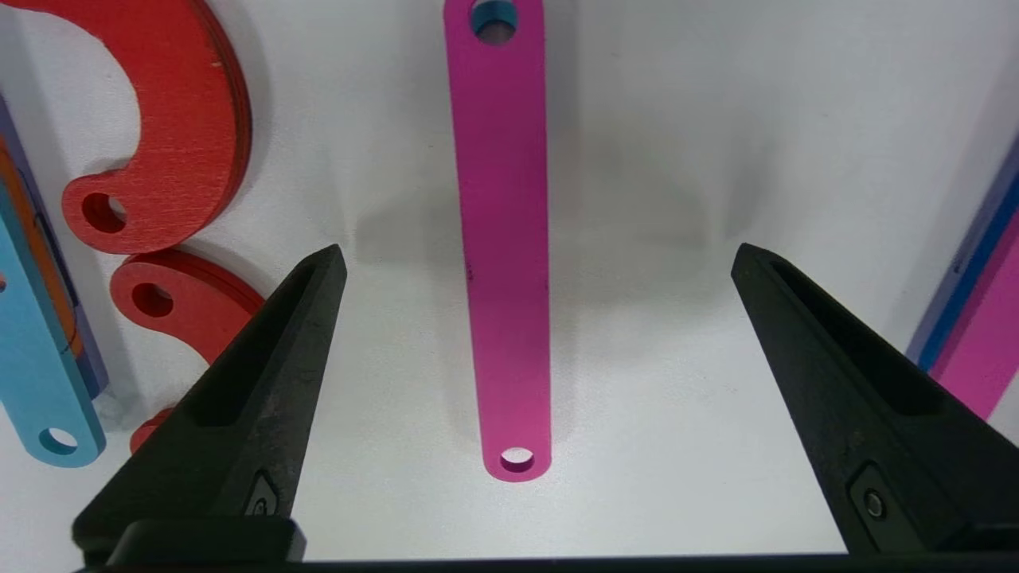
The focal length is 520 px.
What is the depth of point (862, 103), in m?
0.12
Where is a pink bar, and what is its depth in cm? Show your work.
Pixel: (505, 239)
Endpoints: (462, 242), (548, 238)
Apparent size = √((548 - 462)² + (242 - 238)²) = 86 px
Actual size ≈ 2.0 cm
Distance from the camera = focal length × actual size / apparent size = 520 × 2.0 / 86 = 12.1 cm
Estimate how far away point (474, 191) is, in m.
0.11
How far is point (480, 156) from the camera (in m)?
0.11
